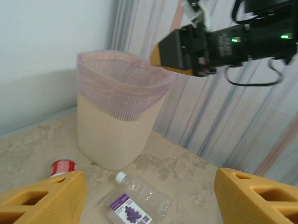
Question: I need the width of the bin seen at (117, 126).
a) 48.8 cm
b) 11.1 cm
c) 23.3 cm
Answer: c

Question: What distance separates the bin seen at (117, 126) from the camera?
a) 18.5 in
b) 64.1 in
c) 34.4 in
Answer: a

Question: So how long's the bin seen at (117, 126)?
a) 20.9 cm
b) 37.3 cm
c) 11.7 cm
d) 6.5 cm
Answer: b

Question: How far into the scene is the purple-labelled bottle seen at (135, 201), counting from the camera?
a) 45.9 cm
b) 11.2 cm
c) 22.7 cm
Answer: a

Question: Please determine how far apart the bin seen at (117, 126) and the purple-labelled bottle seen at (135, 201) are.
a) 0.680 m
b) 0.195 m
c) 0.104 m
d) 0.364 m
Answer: b

